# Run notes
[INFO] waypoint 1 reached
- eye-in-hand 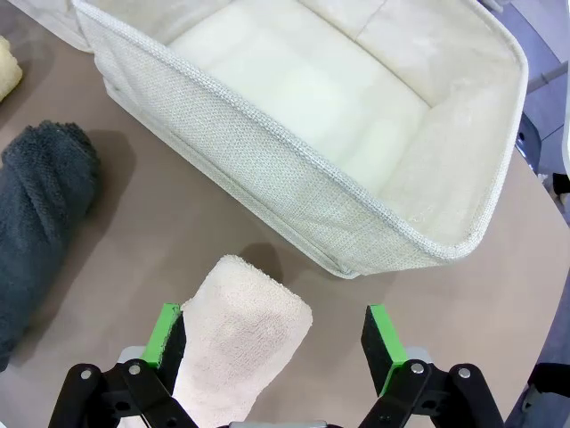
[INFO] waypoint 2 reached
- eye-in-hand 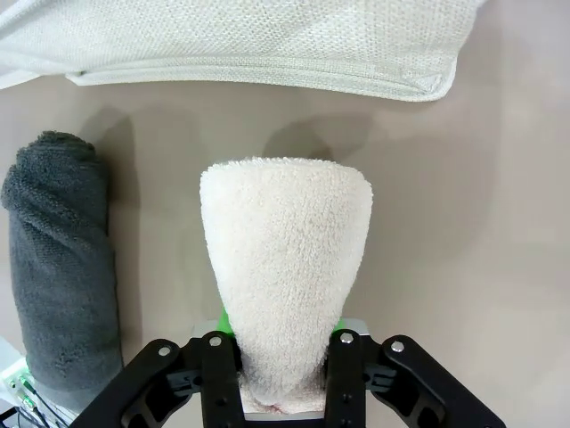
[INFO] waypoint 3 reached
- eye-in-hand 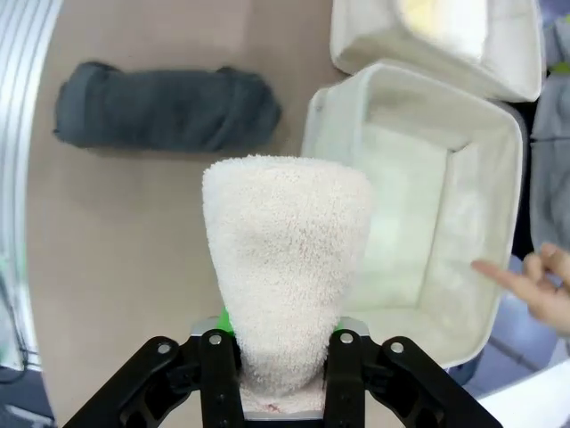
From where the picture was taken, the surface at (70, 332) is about 32 cm away.
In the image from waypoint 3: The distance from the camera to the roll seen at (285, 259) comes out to 10 cm.
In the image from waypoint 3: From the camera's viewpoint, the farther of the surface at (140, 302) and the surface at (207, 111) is the surface at (140, 302).
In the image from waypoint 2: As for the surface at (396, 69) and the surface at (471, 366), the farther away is the surface at (471, 366).
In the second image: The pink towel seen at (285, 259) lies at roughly 11 cm from the camera.
